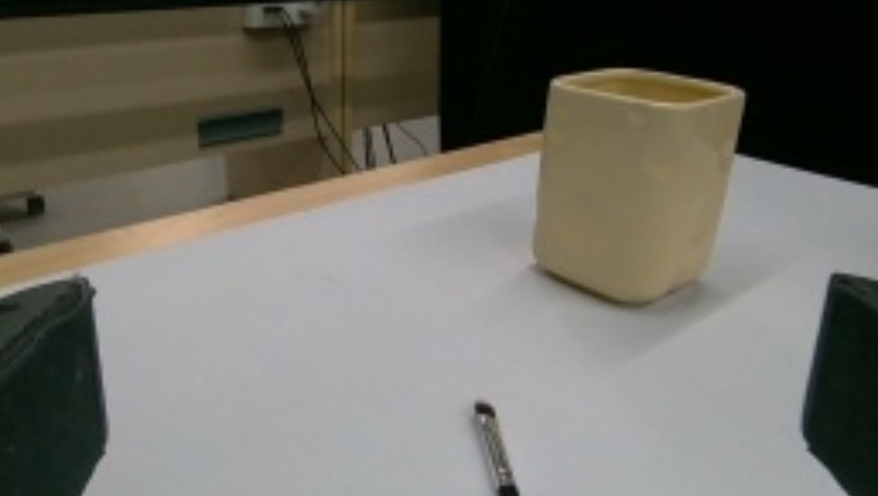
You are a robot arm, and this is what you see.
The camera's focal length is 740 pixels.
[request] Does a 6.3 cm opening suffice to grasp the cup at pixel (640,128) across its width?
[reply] no
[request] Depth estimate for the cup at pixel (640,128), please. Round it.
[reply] about 35 cm
